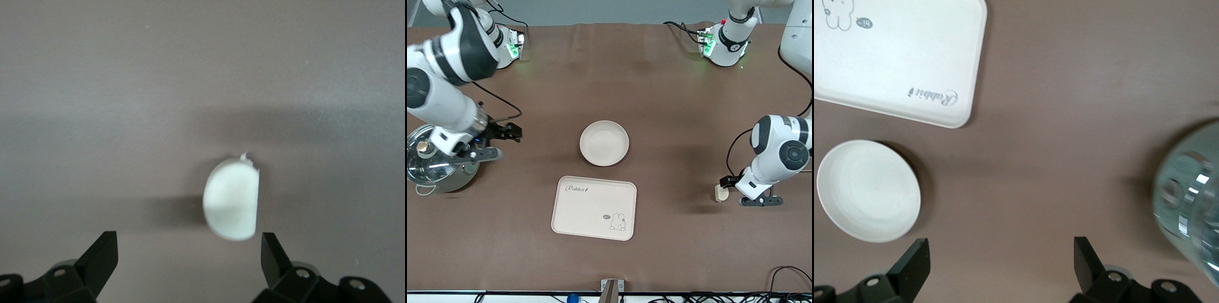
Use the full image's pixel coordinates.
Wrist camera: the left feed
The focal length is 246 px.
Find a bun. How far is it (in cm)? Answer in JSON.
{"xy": [232, 199], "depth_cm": 19.7}
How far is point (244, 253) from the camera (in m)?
0.233
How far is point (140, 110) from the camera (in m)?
0.215
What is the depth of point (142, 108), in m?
0.215
